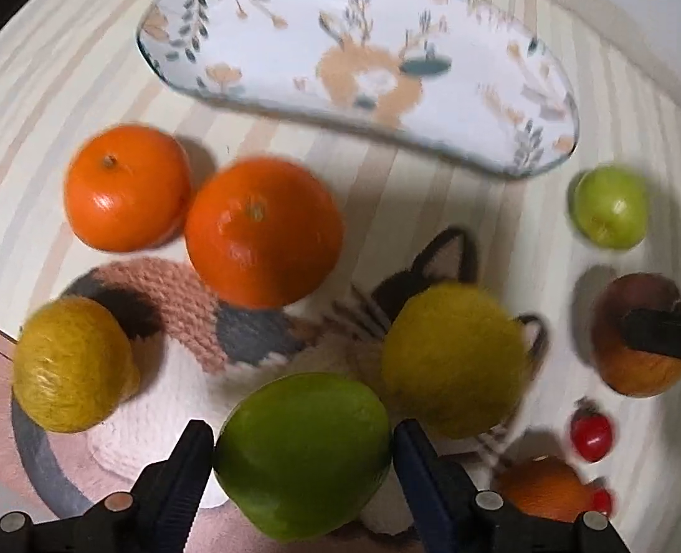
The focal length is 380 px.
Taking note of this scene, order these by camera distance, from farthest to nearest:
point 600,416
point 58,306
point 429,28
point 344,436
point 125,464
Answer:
1. point 429,28
2. point 600,416
3. point 125,464
4. point 58,306
5. point 344,436

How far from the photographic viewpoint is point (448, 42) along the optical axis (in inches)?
8.91

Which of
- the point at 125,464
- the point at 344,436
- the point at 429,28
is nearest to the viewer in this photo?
the point at 344,436

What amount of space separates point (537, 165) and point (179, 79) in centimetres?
21.6

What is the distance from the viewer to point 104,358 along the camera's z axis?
141mm

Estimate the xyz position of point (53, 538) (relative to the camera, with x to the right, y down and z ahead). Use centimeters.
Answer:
(-6.3, 5.7, 5.2)

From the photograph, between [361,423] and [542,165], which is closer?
[361,423]

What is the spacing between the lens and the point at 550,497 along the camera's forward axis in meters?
0.148

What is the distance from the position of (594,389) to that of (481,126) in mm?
188

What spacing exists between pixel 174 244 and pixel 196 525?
15.6 centimetres

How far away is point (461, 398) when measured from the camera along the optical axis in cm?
13.1

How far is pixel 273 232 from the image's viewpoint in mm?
146

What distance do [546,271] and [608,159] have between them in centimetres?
13.6

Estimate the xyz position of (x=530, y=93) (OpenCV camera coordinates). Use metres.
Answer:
(0.130, -0.127, 0.216)

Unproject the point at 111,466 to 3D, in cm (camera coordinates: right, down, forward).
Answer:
(-12.4, 10.2, 16.3)

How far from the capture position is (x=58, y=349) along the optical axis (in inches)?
5.07

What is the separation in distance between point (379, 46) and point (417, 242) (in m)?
0.136

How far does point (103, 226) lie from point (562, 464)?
10.31 inches

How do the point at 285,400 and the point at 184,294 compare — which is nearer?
the point at 285,400

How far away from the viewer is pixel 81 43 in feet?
0.673

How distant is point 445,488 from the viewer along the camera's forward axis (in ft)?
0.264

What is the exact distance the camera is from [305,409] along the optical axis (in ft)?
0.377

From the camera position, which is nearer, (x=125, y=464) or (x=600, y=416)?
(x=125, y=464)
